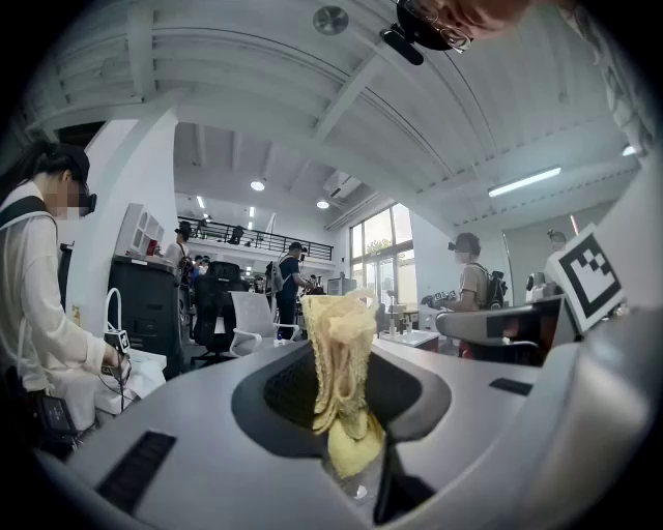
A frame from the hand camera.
How far from the camera would you say the spot at (410, 202) is? Answer: approximately 2.29 m
Looking at this photo, what's the depth of the spot at (306, 218)? Answer: approximately 7.29 m
Less than 5 m from the camera: is that where the spot at (391, 176) is? Reply YES or NO. Answer: YES
From this vantage point, how far off is the spot at (364, 122)? Answer: approximately 1.25 m
Say the depth of the spot at (336, 188). Answer: approximately 5.35 m
How far is the spot at (419, 262) from where the picture was taken? Answer: approximately 4.20 m
In this photo, does the spot at (462, 328) lie less than 0.06 m from the point the shot was taken from? Reply YES or NO. Answer: NO
